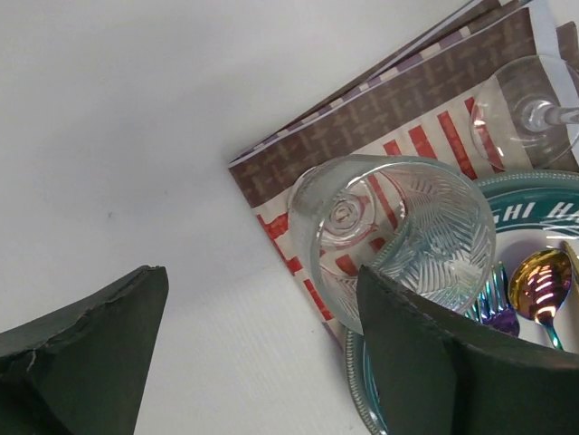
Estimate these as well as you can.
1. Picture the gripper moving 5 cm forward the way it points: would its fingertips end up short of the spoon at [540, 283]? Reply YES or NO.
NO
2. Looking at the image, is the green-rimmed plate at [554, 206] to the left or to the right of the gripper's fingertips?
right
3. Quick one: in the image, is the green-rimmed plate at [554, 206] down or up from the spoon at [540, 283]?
up
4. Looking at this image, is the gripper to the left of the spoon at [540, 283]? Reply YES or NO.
YES
